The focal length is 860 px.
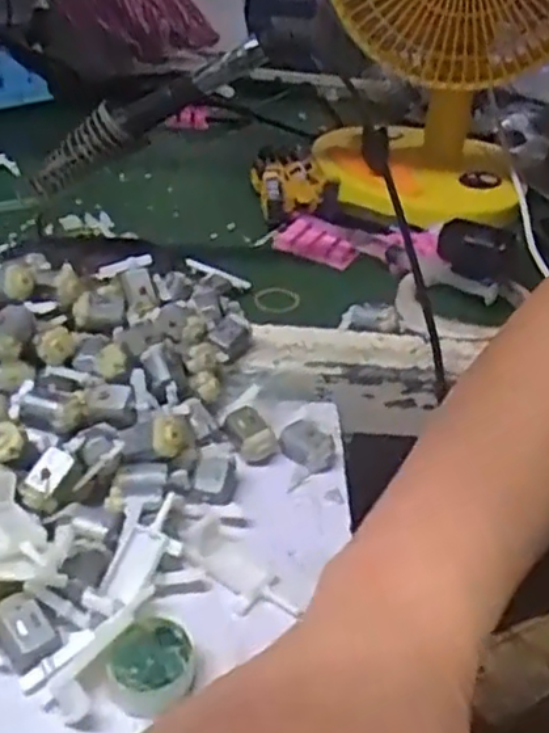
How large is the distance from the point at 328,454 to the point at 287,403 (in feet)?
0.179

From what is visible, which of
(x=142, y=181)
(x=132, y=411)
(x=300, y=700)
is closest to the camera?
(x=300, y=700)

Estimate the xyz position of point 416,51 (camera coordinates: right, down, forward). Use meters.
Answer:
(0.107, -0.238, 0.629)

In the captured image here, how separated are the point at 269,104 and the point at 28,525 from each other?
2.053 ft

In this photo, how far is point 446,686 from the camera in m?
0.250

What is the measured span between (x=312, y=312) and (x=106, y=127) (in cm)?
17.4

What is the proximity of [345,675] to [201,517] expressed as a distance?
0.181 metres

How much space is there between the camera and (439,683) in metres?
0.249

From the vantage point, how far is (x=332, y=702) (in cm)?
22.7

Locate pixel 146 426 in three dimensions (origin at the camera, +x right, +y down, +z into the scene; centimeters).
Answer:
(-6.3, 2.9, 42.5)

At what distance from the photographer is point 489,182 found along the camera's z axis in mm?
737

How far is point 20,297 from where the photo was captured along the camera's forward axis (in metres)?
0.459

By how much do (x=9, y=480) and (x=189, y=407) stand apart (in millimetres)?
104

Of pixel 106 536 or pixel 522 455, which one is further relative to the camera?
pixel 106 536

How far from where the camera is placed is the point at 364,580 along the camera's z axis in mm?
275

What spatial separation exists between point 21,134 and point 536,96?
0.522 m

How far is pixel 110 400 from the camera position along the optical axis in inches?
16.86

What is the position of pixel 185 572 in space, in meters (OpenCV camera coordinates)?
(-0.038, 0.088, 0.379)

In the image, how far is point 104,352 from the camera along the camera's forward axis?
0.437m

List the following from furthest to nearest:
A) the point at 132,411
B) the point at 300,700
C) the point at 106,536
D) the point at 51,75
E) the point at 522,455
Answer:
the point at 51,75
the point at 132,411
the point at 106,536
the point at 522,455
the point at 300,700

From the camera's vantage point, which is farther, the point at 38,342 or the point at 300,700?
the point at 38,342

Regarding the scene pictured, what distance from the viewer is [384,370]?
505mm
